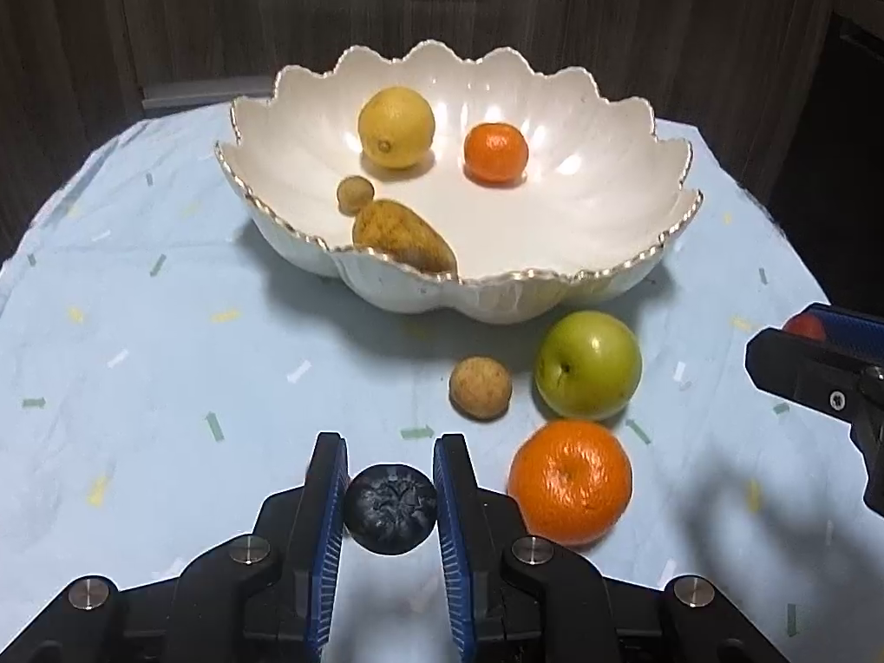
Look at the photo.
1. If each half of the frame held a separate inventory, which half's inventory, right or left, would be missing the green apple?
left
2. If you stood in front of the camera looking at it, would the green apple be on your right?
no
